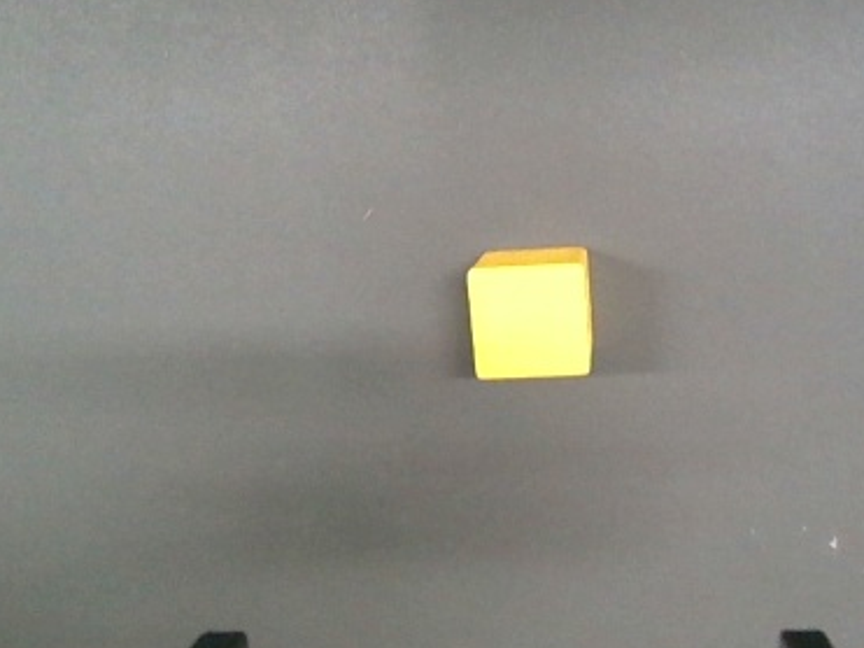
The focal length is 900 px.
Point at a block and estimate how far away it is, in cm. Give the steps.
Position in the image: (527, 294)
Edges: (470, 316), (589, 310)
Size in the image = √((589 − 470)² + (316 − 310)²) = 119 px
Physical size ≈ 5.0 cm
Distance from the camera = focal length × physical size / size in the image = 900 × 5.0 / 119 = 37.8 cm
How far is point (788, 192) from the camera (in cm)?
41.7
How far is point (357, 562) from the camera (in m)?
0.471
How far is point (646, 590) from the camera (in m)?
0.466
